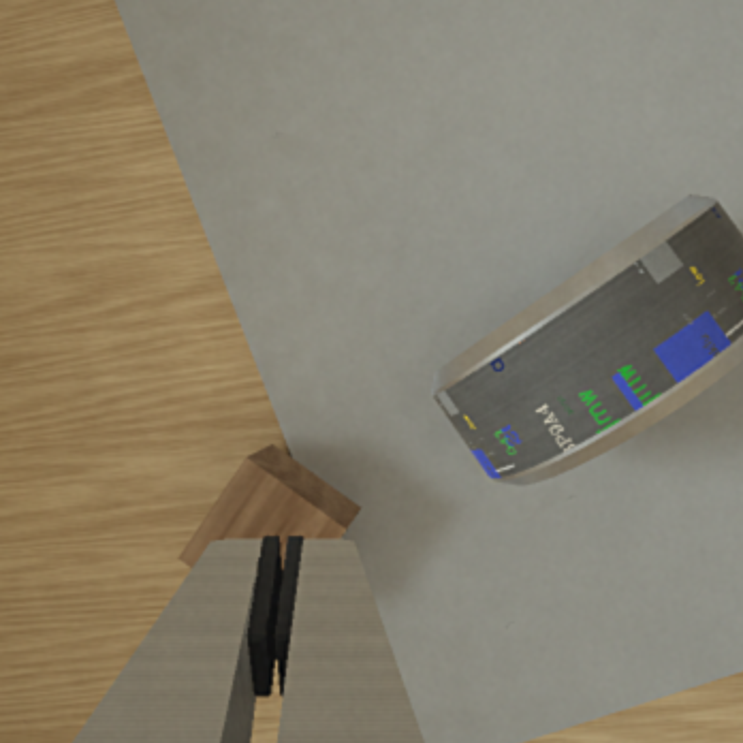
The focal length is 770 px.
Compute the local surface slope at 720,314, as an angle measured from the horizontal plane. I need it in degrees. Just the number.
28
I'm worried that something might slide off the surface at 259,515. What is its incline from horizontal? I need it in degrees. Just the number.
0
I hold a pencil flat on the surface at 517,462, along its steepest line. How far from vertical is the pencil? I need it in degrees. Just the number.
39
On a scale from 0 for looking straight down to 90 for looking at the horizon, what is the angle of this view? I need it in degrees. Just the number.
9
